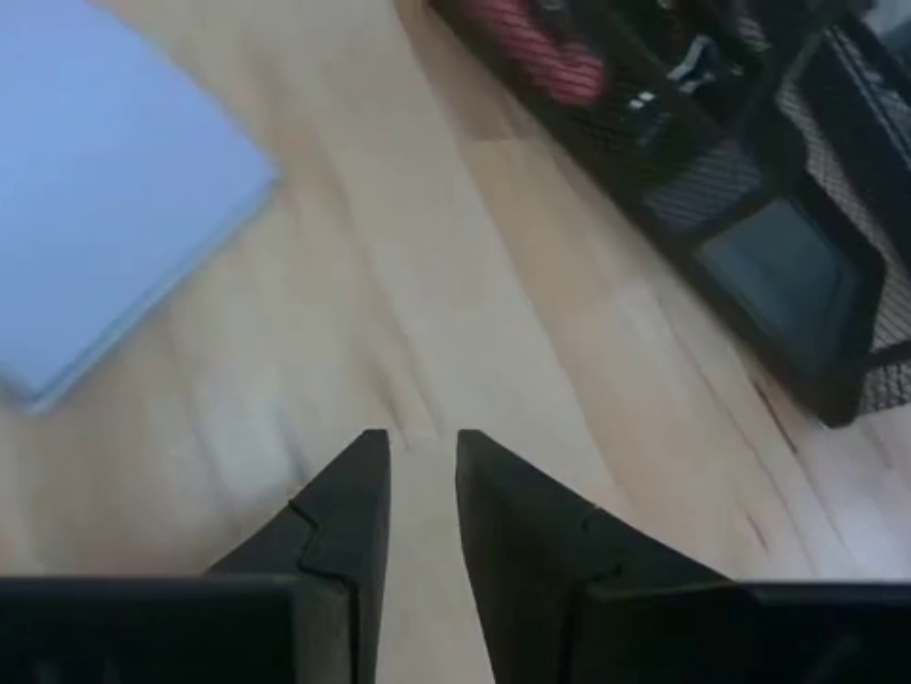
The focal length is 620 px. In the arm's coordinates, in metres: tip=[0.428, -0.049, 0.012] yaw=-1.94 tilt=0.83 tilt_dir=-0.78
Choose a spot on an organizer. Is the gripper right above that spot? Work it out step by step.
Organizer: pixel (760, 247)
Where the gripper would land: (359, 477)
Error right in the image ≈ 0.164 m
Error up in the image ≈ 0.097 m
Image right, in the arm's axes = (cos(yaw), sin(yaw)) = (cos(-1.94), sin(-1.94)) = (-0.361, -0.933)
Image up, in the arm's axes = (-sin(yaw), cos(yaw)) = (0.933, -0.361)
Move = error right × image right + error up × image up = 0.164 × (-0.361, -0.933) + 0.097 × (0.933, -0.361) = (0.031, -0.188) m
New position = tip + move = (0.428, -0.049) + (0.031, -0.188) = (0.459, -0.237) m
Distance to move = √(0.031² + (-0.188)²) = 0.191 m
Lined up (within 0.02 m)? 0.191 ≥ 0.02, so no
